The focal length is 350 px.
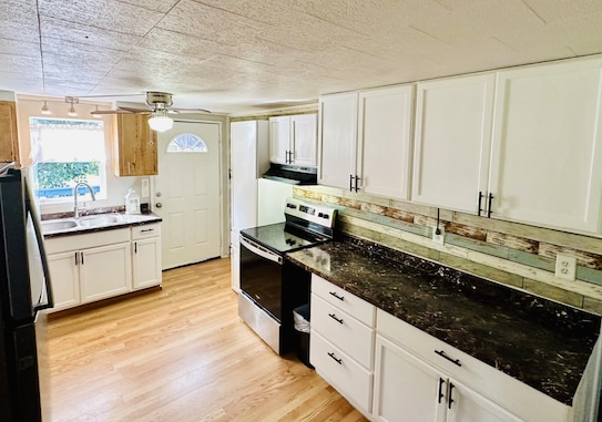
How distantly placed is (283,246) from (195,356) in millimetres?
1192

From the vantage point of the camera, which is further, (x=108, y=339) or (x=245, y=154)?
(x=245, y=154)

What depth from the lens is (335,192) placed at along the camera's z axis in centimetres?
323

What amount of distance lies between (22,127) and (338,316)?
3.67 meters

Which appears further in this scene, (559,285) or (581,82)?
(559,285)

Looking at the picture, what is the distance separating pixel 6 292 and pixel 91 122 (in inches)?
142

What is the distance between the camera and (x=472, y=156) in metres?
1.92

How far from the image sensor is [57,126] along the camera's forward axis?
367 cm

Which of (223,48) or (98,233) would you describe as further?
(98,233)

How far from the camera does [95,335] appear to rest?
3.14 metres

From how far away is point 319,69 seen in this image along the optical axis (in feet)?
6.04

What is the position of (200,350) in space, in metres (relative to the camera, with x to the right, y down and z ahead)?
(-0.88, 1.22, 2.97)

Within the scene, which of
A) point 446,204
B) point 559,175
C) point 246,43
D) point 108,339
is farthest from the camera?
point 108,339

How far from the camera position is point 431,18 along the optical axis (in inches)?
43.2

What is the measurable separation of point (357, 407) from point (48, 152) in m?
3.92

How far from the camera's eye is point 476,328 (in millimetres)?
1760

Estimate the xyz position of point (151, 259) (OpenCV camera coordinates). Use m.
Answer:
(-1.74, 0.56, 3.93)

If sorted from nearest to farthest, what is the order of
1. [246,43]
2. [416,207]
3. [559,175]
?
[246,43] < [559,175] < [416,207]

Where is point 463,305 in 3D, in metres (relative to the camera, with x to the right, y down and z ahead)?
(0.91, 0.53, 2.01)

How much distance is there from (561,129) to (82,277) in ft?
13.1

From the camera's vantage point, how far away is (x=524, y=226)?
200 cm

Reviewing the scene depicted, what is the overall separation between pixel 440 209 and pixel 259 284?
166cm

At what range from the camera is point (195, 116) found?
15.3 ft
